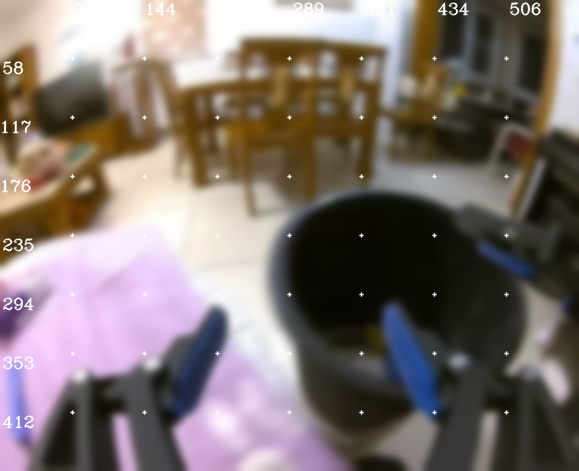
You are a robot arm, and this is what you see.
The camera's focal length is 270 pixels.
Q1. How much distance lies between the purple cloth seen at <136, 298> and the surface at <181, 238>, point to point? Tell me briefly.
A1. 136 cm

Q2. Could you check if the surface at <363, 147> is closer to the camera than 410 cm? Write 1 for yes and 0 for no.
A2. 1

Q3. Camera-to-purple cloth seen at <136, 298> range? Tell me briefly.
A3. 22 cm from the camera.

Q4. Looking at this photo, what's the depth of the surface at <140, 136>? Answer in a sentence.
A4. Its depth is about 283 cm.

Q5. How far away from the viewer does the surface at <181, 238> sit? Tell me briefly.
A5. Roughly 149 cm.

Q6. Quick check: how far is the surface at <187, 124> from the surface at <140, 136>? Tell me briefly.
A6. Close to 169 cm.

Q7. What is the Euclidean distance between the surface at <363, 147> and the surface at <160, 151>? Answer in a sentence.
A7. It's about 216 cm.

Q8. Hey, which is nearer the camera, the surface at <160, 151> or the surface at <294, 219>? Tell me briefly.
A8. The surface at <294, 219>, I think.

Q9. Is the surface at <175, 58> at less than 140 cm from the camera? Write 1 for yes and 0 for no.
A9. 0

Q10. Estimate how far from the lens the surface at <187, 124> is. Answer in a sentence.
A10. It's roughly 167 cm from the lens.

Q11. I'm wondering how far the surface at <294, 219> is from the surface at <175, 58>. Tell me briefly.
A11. roughly 347 cm

